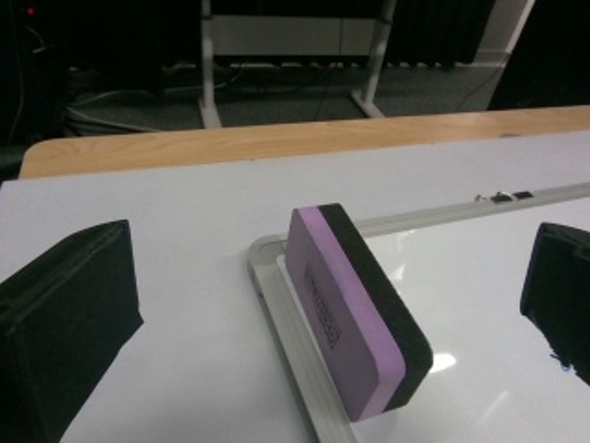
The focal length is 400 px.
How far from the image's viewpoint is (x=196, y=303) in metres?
0.241

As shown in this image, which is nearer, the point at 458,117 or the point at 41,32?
the point at 458,117

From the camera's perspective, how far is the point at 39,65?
1364mm

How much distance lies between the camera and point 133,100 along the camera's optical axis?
70.59 inches

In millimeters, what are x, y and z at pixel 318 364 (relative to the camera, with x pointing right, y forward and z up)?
(12, 211, -76)

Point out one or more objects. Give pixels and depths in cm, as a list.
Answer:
- eraser (353, 309): 17.9 cm

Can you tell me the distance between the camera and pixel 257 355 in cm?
21.9

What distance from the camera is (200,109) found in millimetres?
1798

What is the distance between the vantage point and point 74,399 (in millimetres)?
68

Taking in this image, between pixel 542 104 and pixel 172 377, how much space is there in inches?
53.16

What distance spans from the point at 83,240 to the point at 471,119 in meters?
0.544

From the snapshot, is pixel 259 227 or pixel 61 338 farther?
pixel 259 227

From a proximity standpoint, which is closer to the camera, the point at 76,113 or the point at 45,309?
the point at 45,309

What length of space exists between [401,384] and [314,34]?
176.5 centimetres

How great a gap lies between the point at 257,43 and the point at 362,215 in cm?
155.7

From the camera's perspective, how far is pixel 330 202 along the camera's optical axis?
33.2cm

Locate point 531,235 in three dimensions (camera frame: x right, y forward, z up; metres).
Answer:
(0.186, 0.315, -0.011)

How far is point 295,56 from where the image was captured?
1.760 metres
